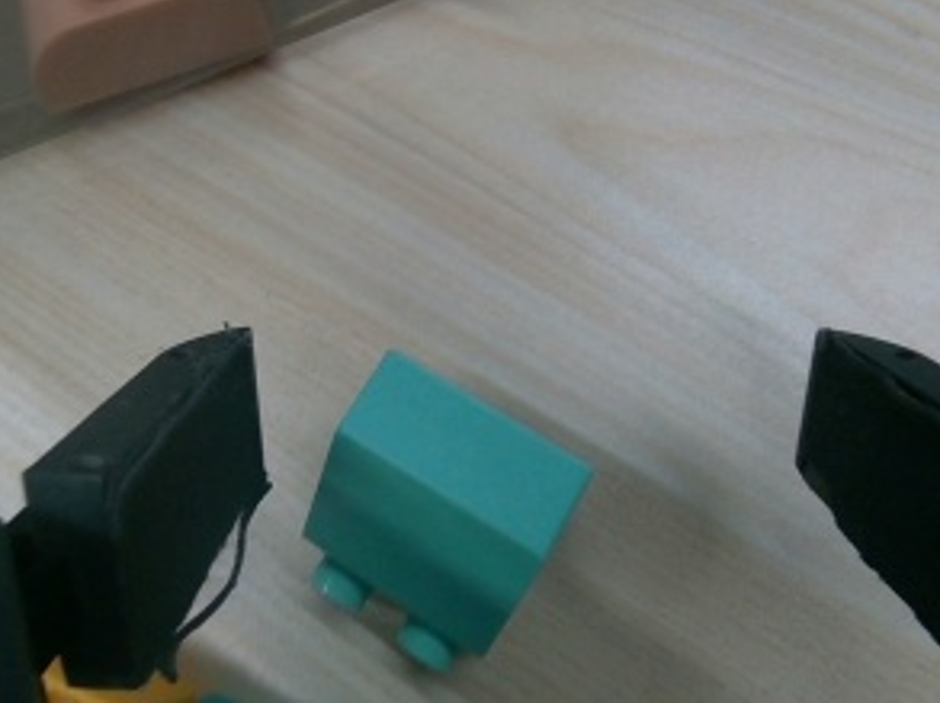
Query: i wonder if the teal brick is wider than 1 cm
Reply YES or NO.
Result: YES
